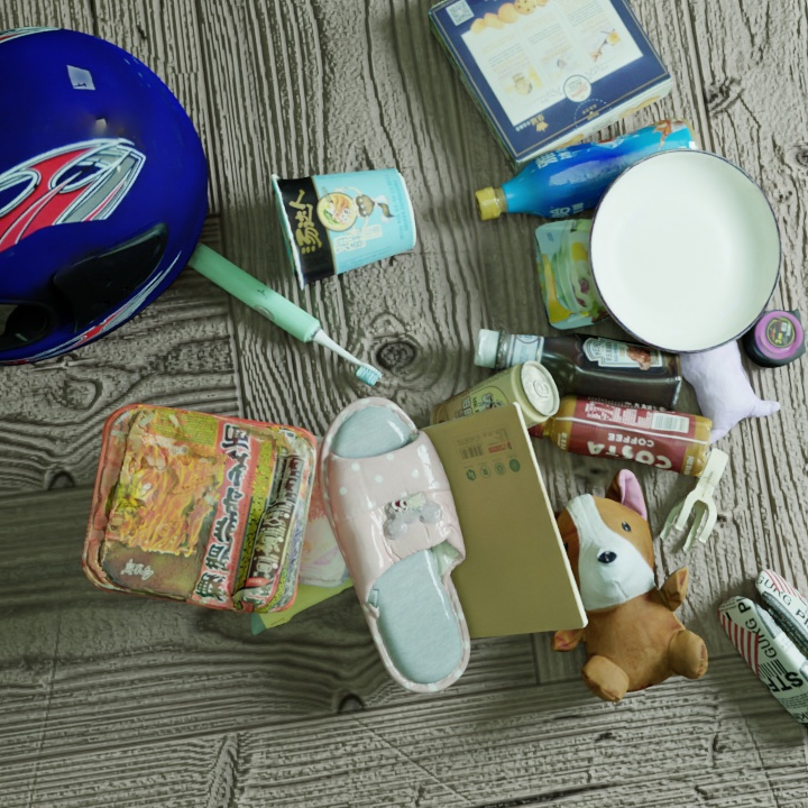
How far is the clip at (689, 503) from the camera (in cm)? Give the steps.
Edges: (715, 447), (663, 539)
Actual span across the view ≈ 10.1 cm
Span in pixels = sqrt((715 - 663)^2 + (539 - 447)^2) = 106 px
Focal length ≈ 1030 px
Depth = focal length * actual span / span in pixels = 1030 * 10.1 / 106 = 98.1 cm
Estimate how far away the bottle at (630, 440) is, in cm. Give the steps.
Edges: (530, 428), (706, 462)
Actual span across the view ≈ 17.1 cm
Span in pixels = sqrt((706 - 530)^2 + (462 - 428)^2) = 179 px
Depth = focal length * actual span / span in pixels = 1030 * 17.1 / 179 = 98.4 cm
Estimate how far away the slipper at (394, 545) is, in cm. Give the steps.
Edges: (355, 401), (450, 685)
Actual span across the view ≈ 27.0 cm
Span in pixels = sqrt((450 - 355)^2 + (685 - 401)^2) = 299 px
Depth = focal length * actual span / span in pixels = 1030 * 27.0 / 299 = 93.0 cm
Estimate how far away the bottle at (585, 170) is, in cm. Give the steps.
Edges: (478, 208), (694, 142)
Actual span across the view ≈ 22.1 cm
Span in pixels = sqrt((694 - 478)^2 + (208 - 142)^2) = 226 px
Depth = focal length * actual span / span in pixels = 1030 * 22.1 / 226 = 100.7 cm
